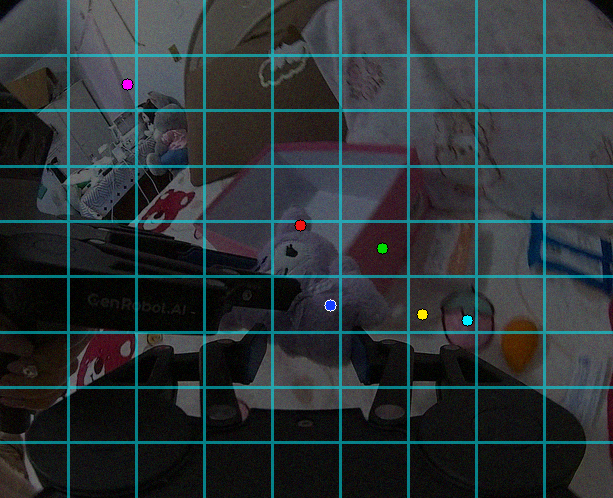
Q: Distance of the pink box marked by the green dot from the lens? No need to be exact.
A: 12 inches
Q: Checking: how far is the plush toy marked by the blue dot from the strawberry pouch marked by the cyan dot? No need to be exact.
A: 8 inches
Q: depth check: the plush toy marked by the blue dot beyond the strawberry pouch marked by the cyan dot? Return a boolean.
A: False
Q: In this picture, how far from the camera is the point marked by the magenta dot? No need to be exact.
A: 51 inches
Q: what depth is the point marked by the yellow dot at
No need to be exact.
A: 12 inches
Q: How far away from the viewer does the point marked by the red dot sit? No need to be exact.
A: 8 inches
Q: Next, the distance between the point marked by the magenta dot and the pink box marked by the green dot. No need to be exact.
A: 78 inches
